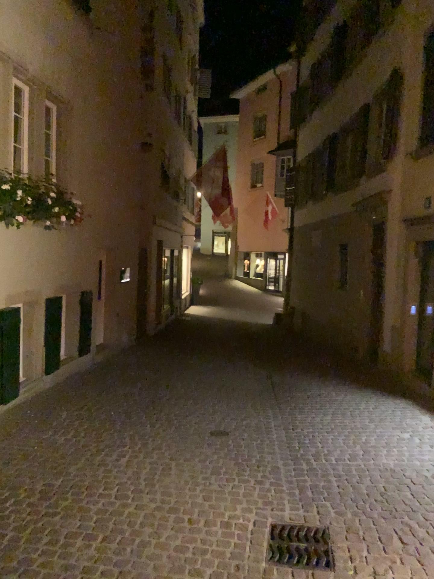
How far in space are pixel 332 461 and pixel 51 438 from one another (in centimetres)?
256

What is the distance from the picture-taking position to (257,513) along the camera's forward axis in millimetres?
3316

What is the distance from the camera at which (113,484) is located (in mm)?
3605

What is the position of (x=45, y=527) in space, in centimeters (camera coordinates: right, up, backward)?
(-106, -151, -297)

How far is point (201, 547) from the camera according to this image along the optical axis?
9.49 feet

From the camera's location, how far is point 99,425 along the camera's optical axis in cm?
490

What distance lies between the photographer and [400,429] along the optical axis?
4.97 meters

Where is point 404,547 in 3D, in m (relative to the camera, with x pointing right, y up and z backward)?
(1.17, -1.63, -2.97)

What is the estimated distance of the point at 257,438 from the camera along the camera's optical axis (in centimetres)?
470

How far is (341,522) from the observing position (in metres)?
3.23

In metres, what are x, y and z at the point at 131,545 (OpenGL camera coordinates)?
(-0.51, -1.56, -2.86)

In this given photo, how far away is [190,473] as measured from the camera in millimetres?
3877

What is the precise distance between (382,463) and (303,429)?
3.21 feet

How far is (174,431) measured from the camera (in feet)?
15.7
